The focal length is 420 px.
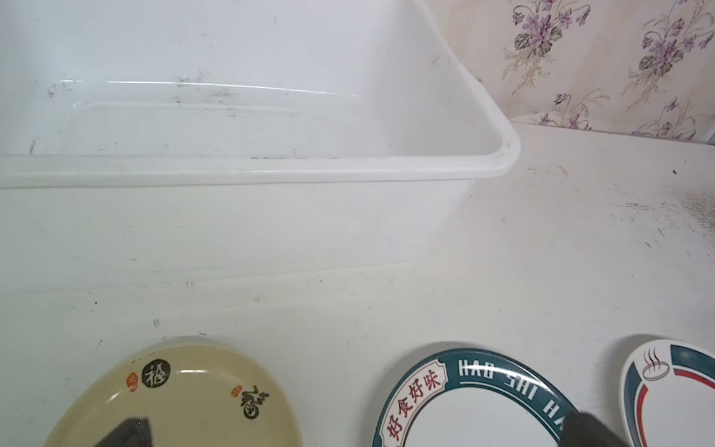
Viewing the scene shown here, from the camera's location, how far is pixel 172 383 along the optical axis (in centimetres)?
29.0

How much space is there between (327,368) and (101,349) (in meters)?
0.161

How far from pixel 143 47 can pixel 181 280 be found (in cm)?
27.3

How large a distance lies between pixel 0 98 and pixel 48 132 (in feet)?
0.162

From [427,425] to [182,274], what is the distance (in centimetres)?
20.9

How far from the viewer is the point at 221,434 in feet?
0.922

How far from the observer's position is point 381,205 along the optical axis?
0.994 ft

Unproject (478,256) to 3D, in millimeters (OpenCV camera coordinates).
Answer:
(123, 31, 430)

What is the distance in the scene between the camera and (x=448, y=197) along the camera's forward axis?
0.317 m

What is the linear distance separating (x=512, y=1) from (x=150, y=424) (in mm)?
587

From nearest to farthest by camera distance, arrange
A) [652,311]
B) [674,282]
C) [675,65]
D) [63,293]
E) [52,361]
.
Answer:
[52,361]
[63,293]
[652,311]
[674,282]
[675,65]

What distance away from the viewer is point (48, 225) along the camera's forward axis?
24.8cm

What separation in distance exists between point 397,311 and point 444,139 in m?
0.153

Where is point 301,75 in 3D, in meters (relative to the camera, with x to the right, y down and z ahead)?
(-0.070, -0.175, 0.516)

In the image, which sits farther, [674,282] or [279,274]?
[674,282]

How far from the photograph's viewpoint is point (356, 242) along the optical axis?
340 mm

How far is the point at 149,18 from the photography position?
436 millimetres

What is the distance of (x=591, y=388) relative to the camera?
36.3cm

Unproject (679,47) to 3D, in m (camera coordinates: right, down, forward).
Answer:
(0.490, -0.251, 0.621)

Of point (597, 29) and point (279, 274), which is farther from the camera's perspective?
point (597, 29)

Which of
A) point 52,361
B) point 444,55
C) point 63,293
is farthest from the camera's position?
point 444,55

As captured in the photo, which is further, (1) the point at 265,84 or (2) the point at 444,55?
(1) the point at 265,84

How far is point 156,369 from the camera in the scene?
0.948 ft
